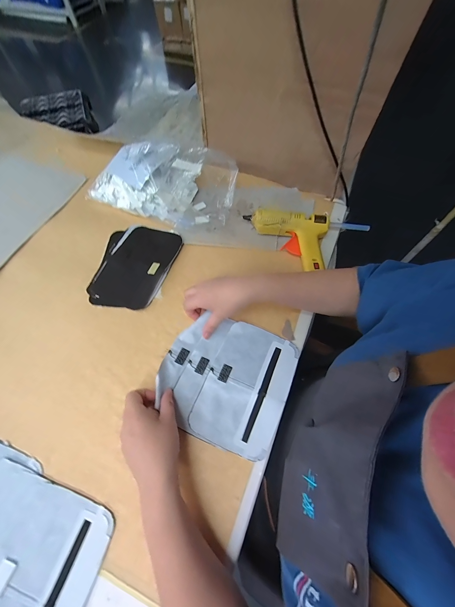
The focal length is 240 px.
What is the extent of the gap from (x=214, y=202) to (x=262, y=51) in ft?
0.934

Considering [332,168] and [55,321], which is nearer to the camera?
[55,321]

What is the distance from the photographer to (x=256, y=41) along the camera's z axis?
452 millimetres

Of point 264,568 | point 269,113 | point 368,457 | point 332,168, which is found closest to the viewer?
point 368,457

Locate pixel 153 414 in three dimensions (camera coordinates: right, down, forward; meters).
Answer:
(-0.102, 0.152, 0.328)

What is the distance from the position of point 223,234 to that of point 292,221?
0.155 metres

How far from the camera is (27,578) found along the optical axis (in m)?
0.292

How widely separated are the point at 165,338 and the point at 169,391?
0.332 feet

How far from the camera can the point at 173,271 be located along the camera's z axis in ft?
1.655

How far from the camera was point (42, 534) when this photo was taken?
0.310 meters

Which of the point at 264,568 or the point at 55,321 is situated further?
the point at 55,321

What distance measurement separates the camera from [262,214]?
517mm

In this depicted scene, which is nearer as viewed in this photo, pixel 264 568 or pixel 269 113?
pixel 264 568

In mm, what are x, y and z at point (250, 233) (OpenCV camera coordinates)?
(54, -161, 549)

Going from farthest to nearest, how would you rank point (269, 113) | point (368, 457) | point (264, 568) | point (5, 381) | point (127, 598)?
point (269, 113)
point (5, 381)
point (264, 568)
point (127, 598)
point (368, 457)

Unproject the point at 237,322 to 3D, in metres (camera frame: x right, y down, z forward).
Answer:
(0.019, 0.035, 0.440)

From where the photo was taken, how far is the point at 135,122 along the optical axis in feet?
2.923

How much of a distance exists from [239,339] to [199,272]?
0.169 m

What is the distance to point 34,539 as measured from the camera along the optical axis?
1.015ft

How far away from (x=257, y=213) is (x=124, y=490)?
0.534 metres

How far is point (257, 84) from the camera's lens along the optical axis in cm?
51.6

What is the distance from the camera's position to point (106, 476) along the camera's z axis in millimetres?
344

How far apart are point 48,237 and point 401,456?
714 mm
